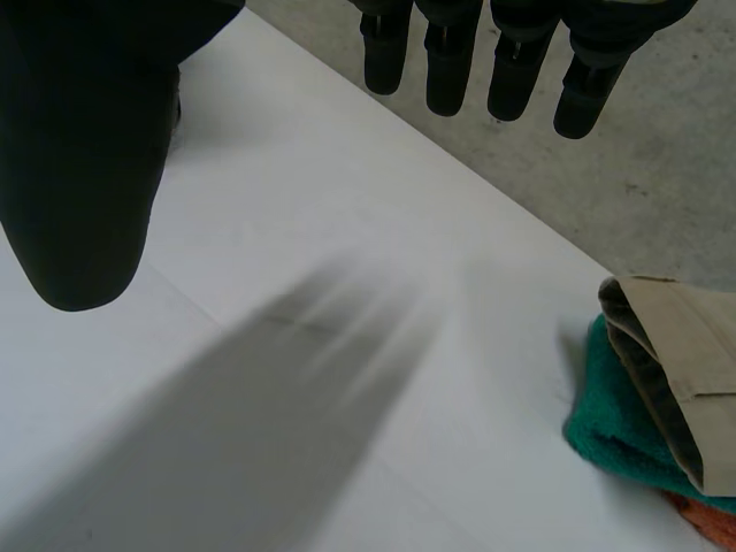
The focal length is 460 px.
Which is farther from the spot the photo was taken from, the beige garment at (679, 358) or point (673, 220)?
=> point (673, 220)
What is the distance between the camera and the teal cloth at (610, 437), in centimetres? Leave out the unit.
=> 30.3
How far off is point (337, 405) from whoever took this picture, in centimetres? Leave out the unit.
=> 24.6
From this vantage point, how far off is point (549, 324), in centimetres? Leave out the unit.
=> 42.3
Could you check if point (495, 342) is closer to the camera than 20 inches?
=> Yep.
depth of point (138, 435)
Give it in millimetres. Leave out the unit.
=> 188
